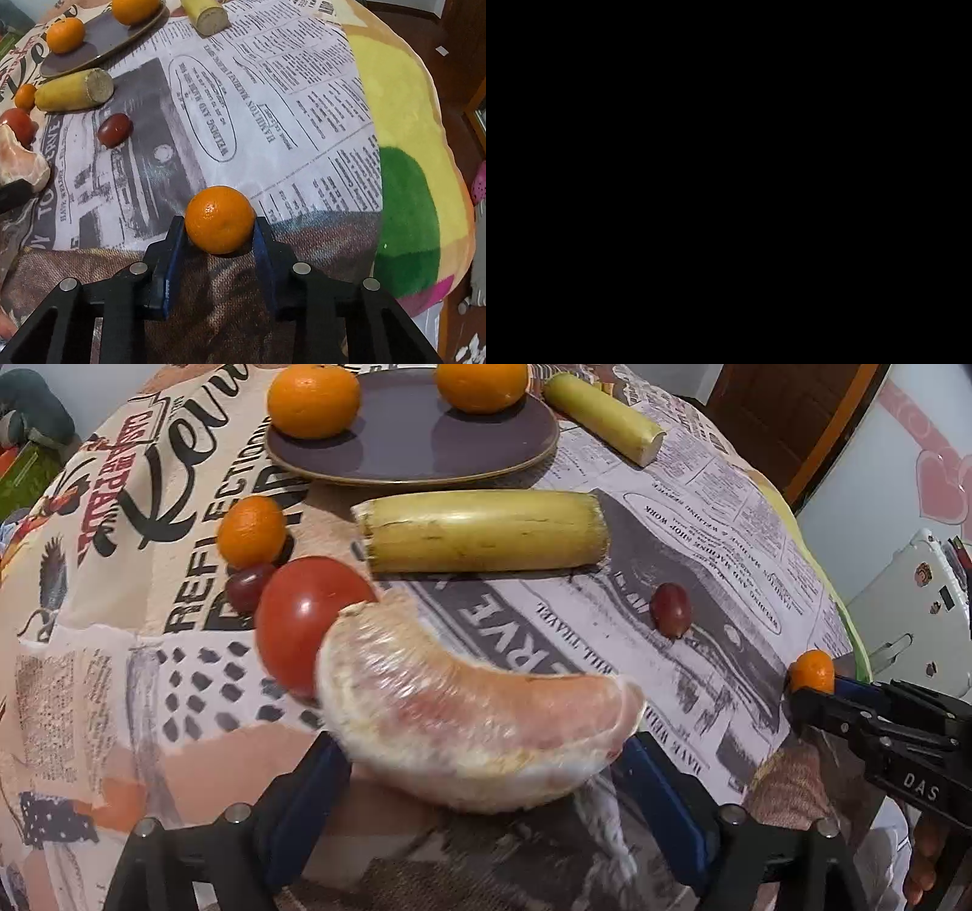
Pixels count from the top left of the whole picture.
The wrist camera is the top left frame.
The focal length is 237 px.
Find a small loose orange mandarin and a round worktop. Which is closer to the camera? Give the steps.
Small loose orange mandarin: at (219, 219), depth: about 10.4 cm
Round worktop: at (300, 75), depth: about 15.8 cm
Compare the depths: 10.4 < 15.8
Answer: small loose orange mandarin
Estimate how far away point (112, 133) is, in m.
0.158
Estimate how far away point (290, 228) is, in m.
0.115
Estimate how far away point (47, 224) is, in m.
0.135
